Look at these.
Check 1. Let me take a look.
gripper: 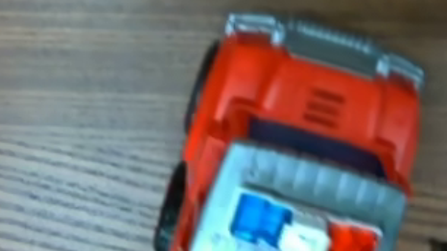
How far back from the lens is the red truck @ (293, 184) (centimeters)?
9.7
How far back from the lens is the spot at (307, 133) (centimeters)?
10.9
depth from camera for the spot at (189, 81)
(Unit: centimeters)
16.1
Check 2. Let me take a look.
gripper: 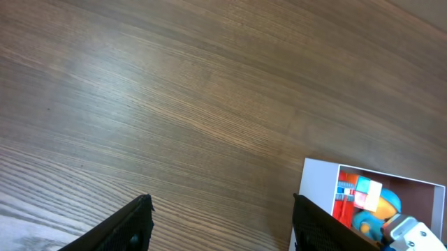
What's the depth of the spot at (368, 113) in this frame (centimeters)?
43.1
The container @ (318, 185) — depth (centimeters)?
34.5
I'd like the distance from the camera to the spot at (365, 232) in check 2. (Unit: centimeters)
37.7
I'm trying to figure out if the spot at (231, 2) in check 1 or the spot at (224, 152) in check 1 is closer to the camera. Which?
spot at (224, 152) in check 1
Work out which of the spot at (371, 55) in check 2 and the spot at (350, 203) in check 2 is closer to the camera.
spot at (350, 203) in check 2
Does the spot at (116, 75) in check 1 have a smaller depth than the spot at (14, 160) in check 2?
Yes
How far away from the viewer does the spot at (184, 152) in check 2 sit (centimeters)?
36.8
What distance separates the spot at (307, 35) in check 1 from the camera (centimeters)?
12.7
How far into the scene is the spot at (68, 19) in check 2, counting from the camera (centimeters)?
34.8
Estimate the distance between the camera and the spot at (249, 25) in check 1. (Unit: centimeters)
13.2
